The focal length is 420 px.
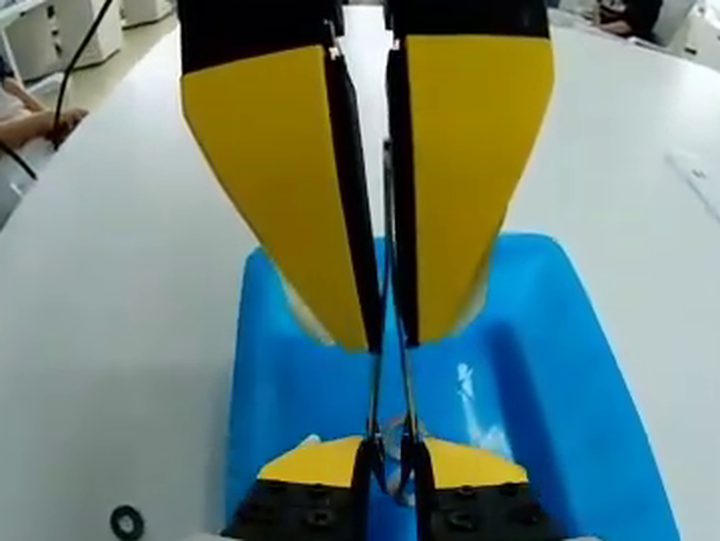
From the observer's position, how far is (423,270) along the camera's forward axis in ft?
0.201

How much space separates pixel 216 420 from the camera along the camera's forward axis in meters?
0.159

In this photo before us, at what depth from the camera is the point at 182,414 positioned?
6.27 inches

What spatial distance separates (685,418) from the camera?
0.152 metres

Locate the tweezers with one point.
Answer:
(411, 404)

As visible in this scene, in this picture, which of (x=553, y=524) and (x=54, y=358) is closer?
(x=553, y=524)

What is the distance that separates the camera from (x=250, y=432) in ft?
0.379

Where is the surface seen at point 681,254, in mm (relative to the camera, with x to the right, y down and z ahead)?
(218, -8, 228)

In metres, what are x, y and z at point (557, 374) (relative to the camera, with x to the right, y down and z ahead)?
(0.075, 0.041, 0.147)

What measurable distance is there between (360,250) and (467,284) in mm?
17

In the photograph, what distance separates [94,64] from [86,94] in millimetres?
709

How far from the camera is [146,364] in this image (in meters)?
0.174

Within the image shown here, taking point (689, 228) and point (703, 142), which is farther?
point (703, 142)

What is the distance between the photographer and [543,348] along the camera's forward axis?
15.9 centimetres

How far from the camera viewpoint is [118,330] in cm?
18.5

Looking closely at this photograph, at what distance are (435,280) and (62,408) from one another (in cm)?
18.8

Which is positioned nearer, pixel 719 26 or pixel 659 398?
pixel 659 398

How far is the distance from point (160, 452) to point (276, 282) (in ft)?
0.284
